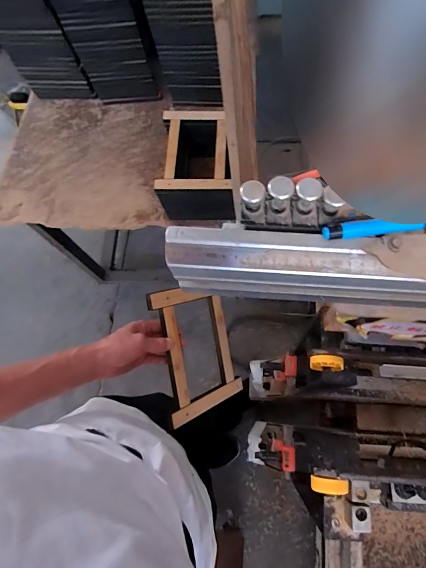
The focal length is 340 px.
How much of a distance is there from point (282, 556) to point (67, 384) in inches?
45.76

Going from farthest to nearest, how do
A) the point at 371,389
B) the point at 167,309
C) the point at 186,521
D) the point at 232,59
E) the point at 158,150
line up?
the point at 158,150, the point at 371,389, the point at 167,309, the point at 232,59, the point at 186,521

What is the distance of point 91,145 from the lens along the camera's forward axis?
1.14 meters

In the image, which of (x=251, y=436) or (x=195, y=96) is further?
(x=195, y=96)

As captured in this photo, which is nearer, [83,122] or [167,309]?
[167,309]

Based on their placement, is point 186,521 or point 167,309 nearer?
point 186,521

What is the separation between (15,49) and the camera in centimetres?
113.3

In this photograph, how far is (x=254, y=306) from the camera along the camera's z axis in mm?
1578

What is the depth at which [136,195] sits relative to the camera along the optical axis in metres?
1.03

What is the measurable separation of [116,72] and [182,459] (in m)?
1.14

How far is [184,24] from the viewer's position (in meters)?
0.91

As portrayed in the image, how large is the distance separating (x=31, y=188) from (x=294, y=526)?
4.895 ft

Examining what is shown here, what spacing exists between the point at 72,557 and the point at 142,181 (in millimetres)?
971

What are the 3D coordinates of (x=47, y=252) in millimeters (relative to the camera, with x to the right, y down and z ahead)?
(-919, -181, 2049)

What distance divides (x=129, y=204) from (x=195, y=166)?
22.8 centimetres

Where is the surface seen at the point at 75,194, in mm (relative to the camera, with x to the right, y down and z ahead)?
(-398, -268, 1064)

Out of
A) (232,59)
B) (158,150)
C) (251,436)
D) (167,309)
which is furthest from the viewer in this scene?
(158,150)

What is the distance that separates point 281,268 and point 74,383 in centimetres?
40.8

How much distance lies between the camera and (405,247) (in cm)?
24.7

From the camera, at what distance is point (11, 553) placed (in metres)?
0.19

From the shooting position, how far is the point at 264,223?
27.2cm

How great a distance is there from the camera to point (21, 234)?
2168 mm

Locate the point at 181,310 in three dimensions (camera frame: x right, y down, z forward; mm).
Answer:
(-131, 123, 1589)
